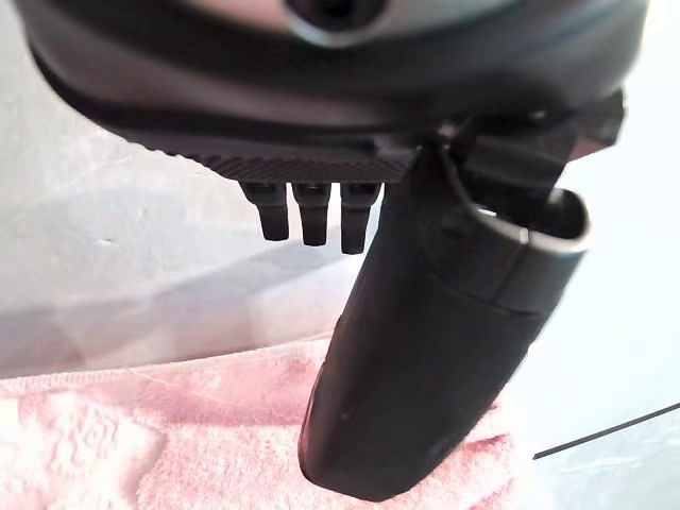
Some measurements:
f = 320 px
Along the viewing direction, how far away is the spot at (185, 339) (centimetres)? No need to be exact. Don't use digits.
twenty-three centimetres
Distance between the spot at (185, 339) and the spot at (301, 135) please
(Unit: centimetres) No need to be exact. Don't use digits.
twenty-two centimetres
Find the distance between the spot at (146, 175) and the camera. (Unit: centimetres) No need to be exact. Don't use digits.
twenty-one centimetres
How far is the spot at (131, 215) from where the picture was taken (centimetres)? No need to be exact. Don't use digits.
twenty-one centimetres
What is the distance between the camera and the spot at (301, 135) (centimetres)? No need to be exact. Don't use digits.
five centimetres
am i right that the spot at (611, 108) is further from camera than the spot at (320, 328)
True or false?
false
